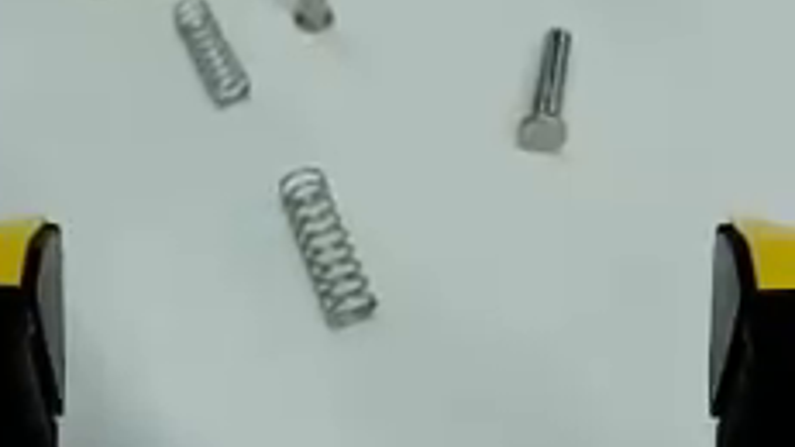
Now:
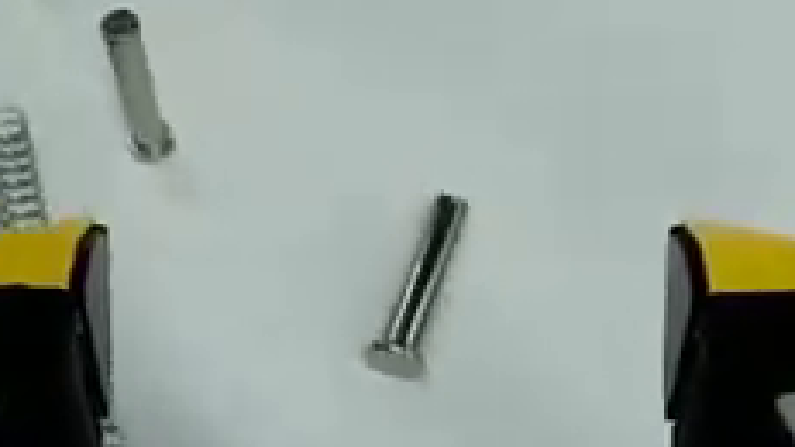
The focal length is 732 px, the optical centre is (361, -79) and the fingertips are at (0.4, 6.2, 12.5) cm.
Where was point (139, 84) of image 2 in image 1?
out of view
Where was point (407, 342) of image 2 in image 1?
[552, 113]
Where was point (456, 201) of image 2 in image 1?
[563, 32]
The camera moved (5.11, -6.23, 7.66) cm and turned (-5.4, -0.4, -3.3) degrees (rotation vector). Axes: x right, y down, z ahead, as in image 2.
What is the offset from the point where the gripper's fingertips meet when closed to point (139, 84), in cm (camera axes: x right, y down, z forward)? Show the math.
Match in image 1: out of view, so can't triangulate
Estimated depth ≈ 20.4 cm
Right of the camera ≈ -6.5 cm
Down from the camera ≈ 4.8 cm
Offset = (right, down, depth) − fingertips = (-6.5, 4.8, 20.4) − (0.4, 6.2, 12.5) = (-6.9, -1.4, 7.9) cm
Would closing now pinch that exact spot? no
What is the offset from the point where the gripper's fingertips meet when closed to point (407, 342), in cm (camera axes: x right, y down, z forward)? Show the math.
Match in image 1: (552, 113)
Lens distortion: too large to triangulate
Estimated depth ≈ 17.6 cm
Right of the camera ≈ 1.3 cm
Down from the camera ≈ 11.5 cm
Offset = (right, down, depth) − fingertips = (1.3, 11.5, 17.6) − (0.4, 6.2, 12.5) = (0.9, 5.3, 5.1) cm
Would closing now pinch that exact spot? no
